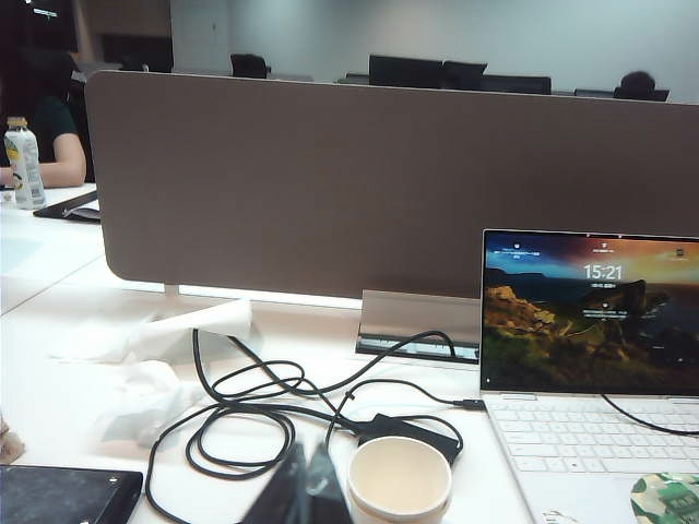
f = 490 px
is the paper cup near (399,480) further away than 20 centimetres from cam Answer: Yep
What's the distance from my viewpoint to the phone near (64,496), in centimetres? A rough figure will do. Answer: 40 centimetres
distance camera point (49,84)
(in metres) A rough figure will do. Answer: 1.54 metres
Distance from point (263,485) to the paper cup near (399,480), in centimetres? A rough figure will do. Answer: 15 centimetres
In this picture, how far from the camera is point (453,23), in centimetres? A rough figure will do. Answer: 370 centimetres
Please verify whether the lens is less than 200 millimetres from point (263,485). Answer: Nope
